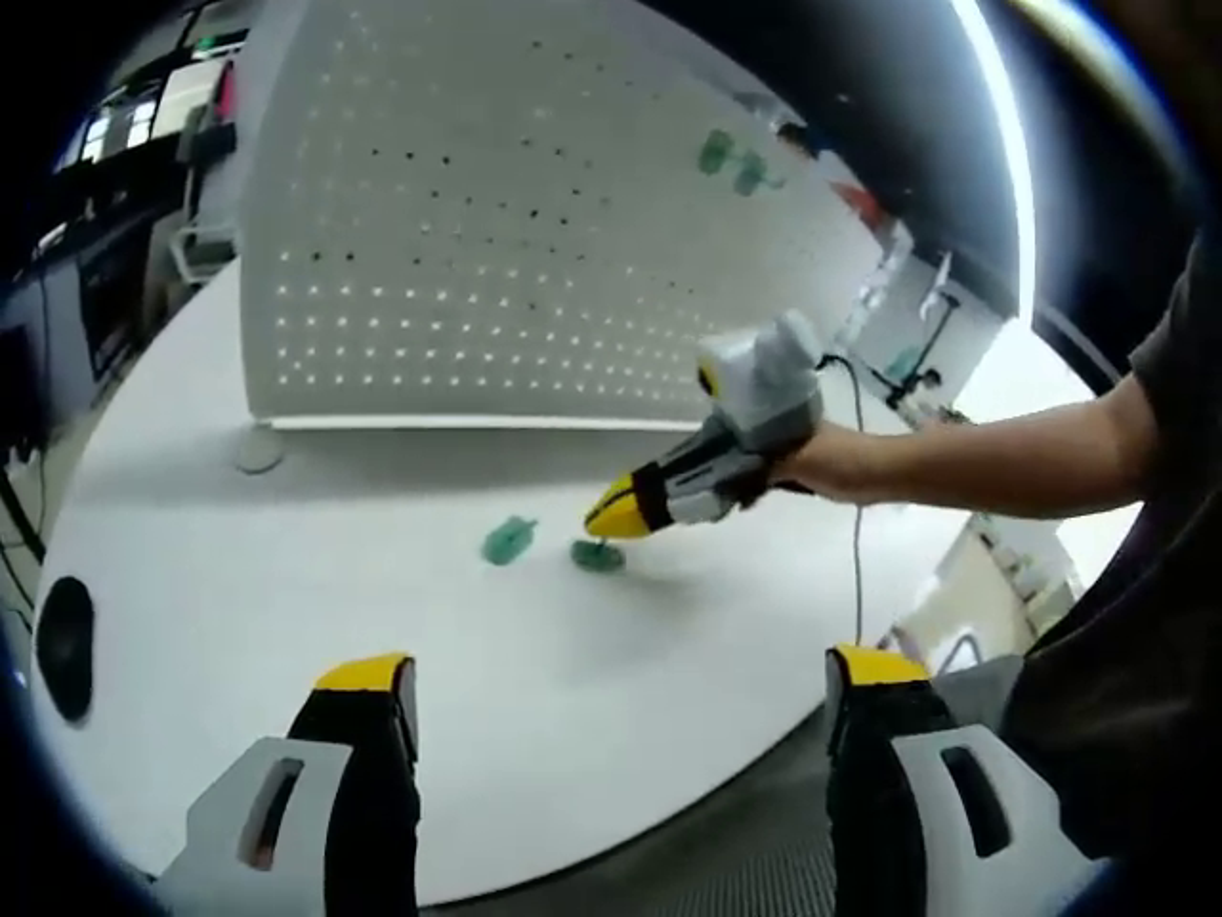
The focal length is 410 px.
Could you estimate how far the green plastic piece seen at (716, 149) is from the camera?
26.8 cm.
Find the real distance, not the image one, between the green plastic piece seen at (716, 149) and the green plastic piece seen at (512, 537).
36.8 cm.
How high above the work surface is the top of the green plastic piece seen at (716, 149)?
33.3 cm.
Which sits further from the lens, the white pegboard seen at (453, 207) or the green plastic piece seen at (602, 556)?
The green plastic piece.
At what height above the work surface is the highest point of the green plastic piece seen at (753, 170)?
33.2 cm.
